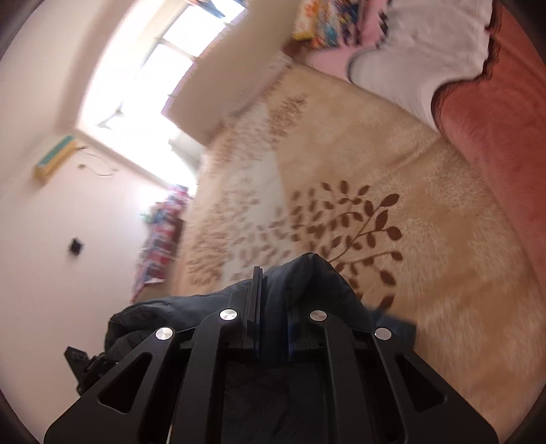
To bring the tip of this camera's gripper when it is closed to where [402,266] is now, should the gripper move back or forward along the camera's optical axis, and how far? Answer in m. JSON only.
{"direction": "forward", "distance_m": 0.095}

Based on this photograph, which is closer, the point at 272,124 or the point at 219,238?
the point at 219,238

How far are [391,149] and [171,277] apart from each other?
1673 mm

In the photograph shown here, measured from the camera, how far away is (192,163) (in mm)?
3349

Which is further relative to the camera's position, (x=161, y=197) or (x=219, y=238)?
(x=161, y=197)

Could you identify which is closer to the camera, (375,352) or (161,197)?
(375,352)

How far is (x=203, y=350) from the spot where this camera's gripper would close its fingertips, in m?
0.074

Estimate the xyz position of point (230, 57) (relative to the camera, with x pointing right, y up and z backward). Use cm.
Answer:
(-30.9, 126.3, -120.9)

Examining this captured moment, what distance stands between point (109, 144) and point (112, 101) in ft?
2.904

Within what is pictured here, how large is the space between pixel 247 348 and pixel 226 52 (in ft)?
5.841

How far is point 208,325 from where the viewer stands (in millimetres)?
72

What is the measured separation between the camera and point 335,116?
480mm

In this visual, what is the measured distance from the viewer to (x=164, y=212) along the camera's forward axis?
72.07 inches

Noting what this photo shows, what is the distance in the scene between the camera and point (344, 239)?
31.5cm

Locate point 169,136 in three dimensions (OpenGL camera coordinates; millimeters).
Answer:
(-1717, 1471, -3017)

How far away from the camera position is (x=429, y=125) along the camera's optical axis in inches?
9.48

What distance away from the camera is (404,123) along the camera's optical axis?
30.1cm

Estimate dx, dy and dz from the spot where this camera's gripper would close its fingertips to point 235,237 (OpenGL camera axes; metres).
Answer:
(-0.101, 0.000, -0.454)

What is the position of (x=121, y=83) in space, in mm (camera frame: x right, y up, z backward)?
(-2249, 2095, -2011)

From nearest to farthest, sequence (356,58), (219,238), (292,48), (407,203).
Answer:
(407,203)
(356,58)
(219,238)
(292,48)

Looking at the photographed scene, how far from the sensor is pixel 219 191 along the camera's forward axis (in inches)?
34.92

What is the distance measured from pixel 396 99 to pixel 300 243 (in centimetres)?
33.4

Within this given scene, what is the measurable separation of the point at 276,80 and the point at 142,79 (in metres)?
2.424

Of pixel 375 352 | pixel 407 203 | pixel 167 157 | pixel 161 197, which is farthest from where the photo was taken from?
pixel 167 157

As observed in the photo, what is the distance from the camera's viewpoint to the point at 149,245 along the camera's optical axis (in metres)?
1.687

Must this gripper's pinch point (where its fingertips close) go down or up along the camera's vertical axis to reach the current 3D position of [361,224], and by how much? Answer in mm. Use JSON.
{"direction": "up", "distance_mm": 35}

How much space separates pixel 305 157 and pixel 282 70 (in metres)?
1.015
